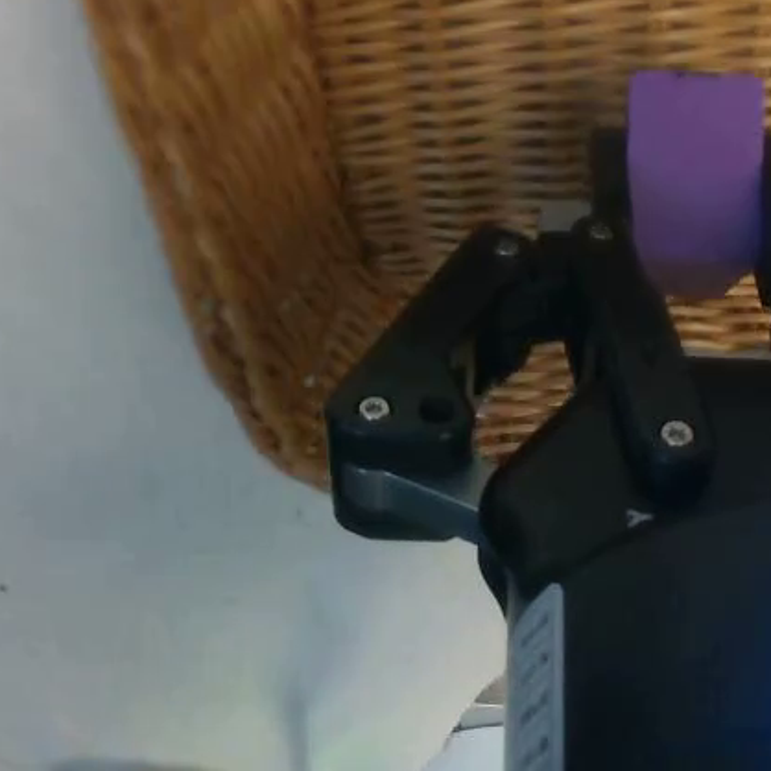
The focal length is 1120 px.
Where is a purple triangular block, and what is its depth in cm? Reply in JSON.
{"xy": [694, 183], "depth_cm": 20.7}
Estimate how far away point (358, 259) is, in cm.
33.0
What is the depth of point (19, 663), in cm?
48.7
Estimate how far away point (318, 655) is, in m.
0.485
